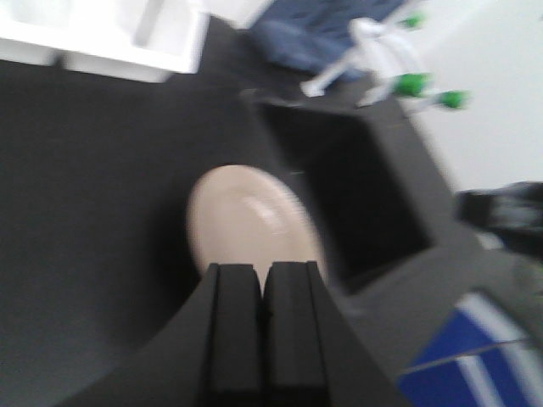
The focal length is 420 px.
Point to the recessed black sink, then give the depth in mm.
(356, 187), 1099mm
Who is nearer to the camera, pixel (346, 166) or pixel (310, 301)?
pixel (310, 301)
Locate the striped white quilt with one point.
can't see any striped white quilt
